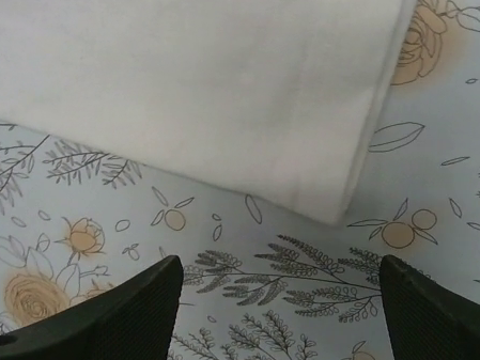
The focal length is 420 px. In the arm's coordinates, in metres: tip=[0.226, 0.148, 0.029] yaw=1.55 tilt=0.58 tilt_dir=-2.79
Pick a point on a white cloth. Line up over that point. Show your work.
White cloth: at (227, 68)
Going straight down, the gripper lands at: (291, 245)
Error right in the image ≈ -0.022 m
Error up in the image ≈ 0.067 m
Image right, in the arm's axes = (cos(yaw), sin(yaw)) = (cos(1.55), sin(1.55)) = (0.021, 1.000)
Image up, in the arm's axes = (-sin(yaw), cos(yaw)) = (-1.000, 0.021)
Move = error right * image right + error up * image up = -0.022 * (0.021, 1.000) + 0.067 * (-1.000, 0.021) = (-0.067, -0.021) m
Target = tip + move = (0.226, 0.148) + (-0.067, -0.021) = (0.159, 0.127) m
Distance to move = sqrt((-0.067)^2 + (-0.021)^2) = 0.070 m
Lined up before moving (within 0.02 m)? 0.070 >= 0.02, so no
